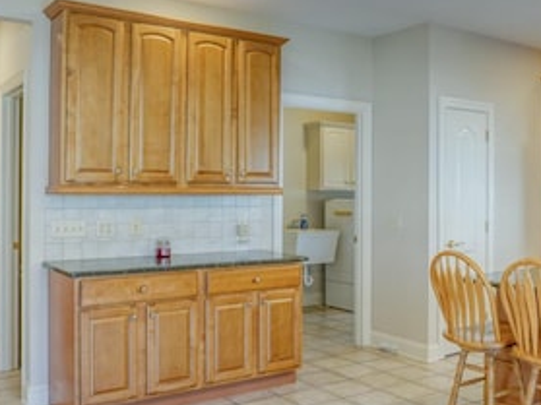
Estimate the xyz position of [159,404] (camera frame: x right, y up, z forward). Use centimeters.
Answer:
(-65, -123, 427)

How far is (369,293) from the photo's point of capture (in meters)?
5.75

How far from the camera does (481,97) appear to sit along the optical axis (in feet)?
18.0

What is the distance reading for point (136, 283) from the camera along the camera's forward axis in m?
4.10

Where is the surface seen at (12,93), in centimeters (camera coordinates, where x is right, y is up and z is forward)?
(-179, 77, 506)

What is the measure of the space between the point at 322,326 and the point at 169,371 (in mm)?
2704

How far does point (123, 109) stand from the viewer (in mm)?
4340

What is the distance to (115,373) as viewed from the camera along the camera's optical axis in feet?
13.3

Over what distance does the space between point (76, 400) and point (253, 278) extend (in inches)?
48.6

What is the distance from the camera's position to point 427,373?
4851 mm

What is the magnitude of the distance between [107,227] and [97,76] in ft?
3.27

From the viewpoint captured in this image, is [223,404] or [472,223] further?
[472,223]

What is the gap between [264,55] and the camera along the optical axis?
483 cm

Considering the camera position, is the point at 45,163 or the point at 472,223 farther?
the point at 472,223

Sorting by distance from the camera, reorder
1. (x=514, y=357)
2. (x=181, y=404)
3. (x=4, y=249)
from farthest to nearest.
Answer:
(x=4, y=249) > (x=181, y=404) > (x=514, y=357)

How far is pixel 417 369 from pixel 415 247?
0.96 m

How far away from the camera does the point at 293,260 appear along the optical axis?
15.1ft

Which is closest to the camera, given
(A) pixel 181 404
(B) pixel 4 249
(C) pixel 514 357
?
(C) pixel 514 357

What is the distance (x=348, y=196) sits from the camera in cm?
741

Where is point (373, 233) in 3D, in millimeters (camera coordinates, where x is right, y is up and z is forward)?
(903, -269, 5721)

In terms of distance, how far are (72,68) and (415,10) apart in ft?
7.92

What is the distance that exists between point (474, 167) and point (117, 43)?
297cm

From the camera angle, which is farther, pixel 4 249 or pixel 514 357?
pixel 4 249
